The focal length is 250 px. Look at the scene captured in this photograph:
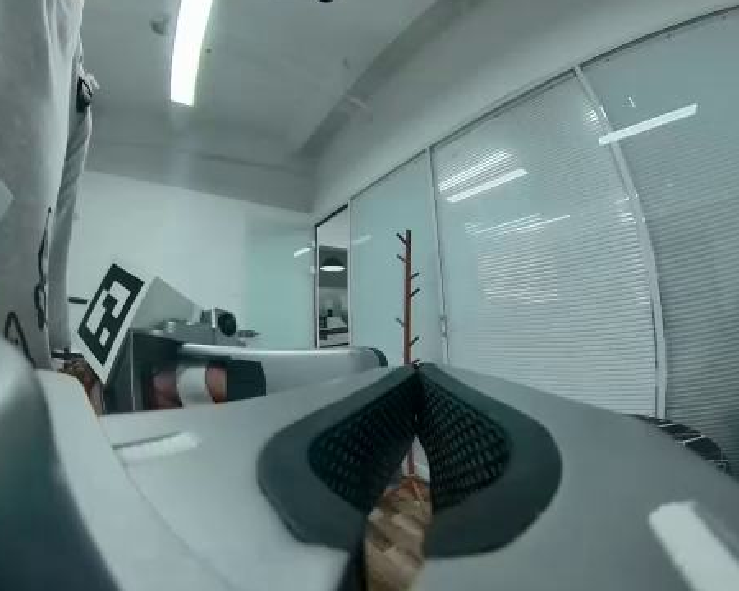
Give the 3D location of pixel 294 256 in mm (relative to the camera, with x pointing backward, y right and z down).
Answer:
(-3662, -1109, -543)

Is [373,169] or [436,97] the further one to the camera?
[373,169]

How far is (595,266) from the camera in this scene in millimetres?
900

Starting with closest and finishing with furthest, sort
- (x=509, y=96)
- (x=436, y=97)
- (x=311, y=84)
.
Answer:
(x=509, y=96), (x=436, y=97), (x=311, y=84)

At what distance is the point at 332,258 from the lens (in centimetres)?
390.9

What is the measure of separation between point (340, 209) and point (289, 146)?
155.3 centimetres

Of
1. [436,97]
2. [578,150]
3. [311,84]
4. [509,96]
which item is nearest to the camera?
[578,150]

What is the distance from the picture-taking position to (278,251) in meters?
3.539

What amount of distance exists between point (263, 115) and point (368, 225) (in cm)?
227.8

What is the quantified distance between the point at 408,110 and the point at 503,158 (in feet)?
4.325

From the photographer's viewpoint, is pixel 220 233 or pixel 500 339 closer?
pixel 500 339

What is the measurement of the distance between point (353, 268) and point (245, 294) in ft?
5.210

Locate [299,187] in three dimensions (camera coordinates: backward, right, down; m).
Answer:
(-3.704, -1.153, -1.646)

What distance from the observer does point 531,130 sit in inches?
43.05

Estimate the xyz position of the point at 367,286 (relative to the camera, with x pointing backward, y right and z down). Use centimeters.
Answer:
(-256.3, -2.7, -9.0)

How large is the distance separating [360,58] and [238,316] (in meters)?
3.412

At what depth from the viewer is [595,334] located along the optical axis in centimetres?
91.4

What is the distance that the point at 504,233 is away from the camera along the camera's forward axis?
1.313m

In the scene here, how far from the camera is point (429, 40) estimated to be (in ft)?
5.693

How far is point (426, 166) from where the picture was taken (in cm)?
185.8

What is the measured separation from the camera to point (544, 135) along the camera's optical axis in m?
1.031

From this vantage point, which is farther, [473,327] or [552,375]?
[473,327]

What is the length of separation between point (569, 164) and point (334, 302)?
11.354ft
